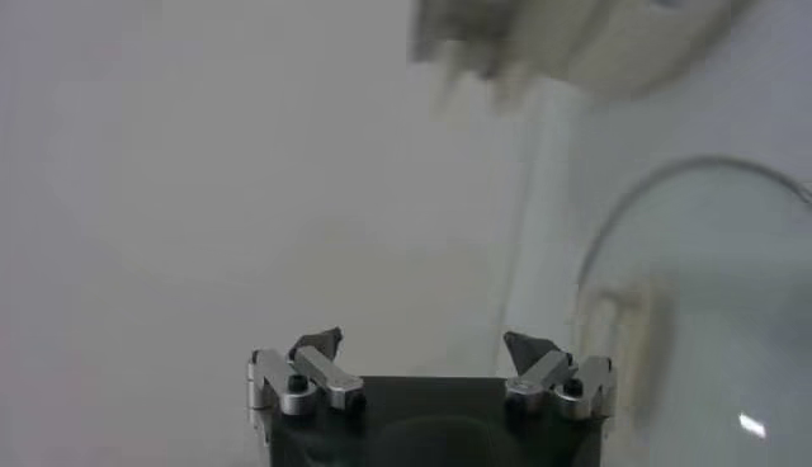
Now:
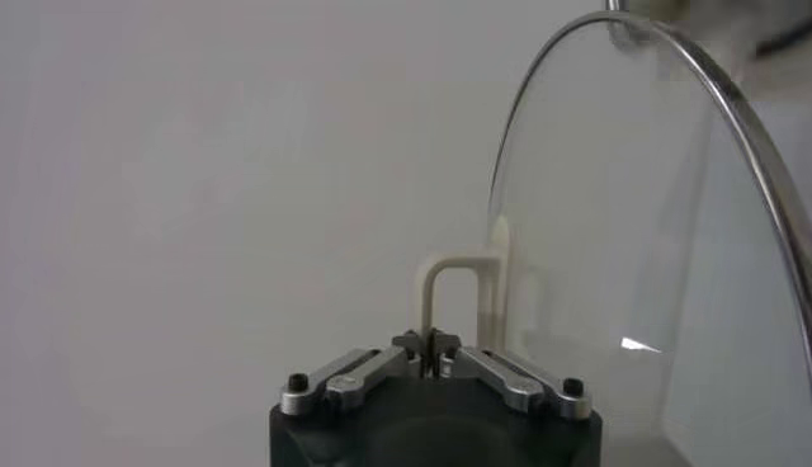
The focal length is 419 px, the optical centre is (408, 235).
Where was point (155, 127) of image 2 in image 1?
[21, 105]
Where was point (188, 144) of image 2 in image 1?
[57, 124]
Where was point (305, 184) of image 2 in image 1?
[173, 169]
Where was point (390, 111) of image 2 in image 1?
[254, 108]
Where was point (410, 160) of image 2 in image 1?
[271, 152]
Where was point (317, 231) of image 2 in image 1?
[184, 212]
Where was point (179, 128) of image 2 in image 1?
[48, 109]
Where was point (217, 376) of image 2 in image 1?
[76, 352]
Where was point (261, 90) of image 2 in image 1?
[135, 81]
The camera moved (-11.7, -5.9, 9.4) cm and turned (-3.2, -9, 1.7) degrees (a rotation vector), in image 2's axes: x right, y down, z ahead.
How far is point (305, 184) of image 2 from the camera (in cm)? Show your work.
In image 1: (173, 169)
Lens distortion: small
With the camera's turn undone = (173, 169) rotated by (3.2, 9, -1.7) degrees = (249, 156)
Parallax in x = 249 - 305 = -56 px
Pixels from centre = 249 - 408 = -159 px
Depth = (focal length * move right - pixels from centre * move ahead) / parallax = (419 * (-11.7) - (-159) * 9.4) / (-56) = (-4902.3 - (-1494.6)) / (-56) = -3407.7 / (-56) = 60.9 cm
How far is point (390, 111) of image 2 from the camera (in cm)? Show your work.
In image 1: (254, 108)
Lens distortion: small
With the camera's turn undone = (254, 108) rotated by (3.2, 9, -1.7) degrees = (319, 92)
Parallax in x = 319 - 390 = -71 px
Pixels from centre = 319 - 408 = -89 px
Depth = (focal length * move right - pixels from centre * move ahead) / parallax = (419 * (-11.7) - (-89) * 9.4) / (-71) = (-4902.3 - (-836.6)) / (-71) = -4065.7 / (-71) = 57.3 cm
